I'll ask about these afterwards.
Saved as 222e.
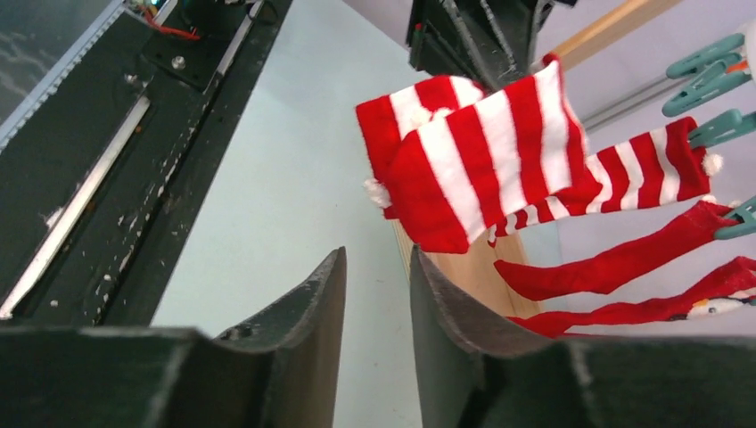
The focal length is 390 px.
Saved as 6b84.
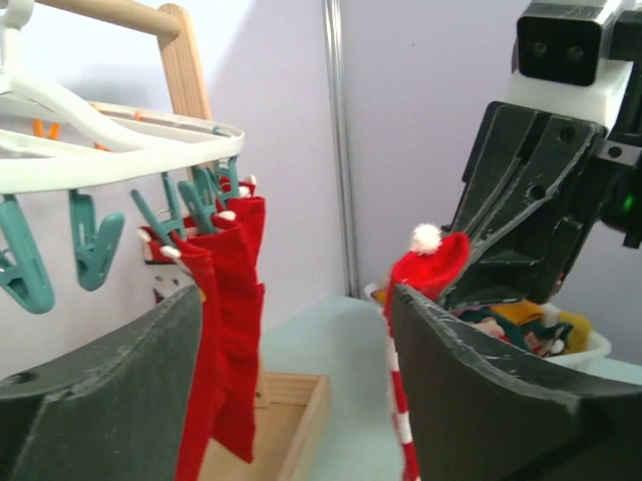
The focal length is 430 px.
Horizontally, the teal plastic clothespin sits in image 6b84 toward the left.
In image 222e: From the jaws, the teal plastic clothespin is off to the right as seen in the photo.
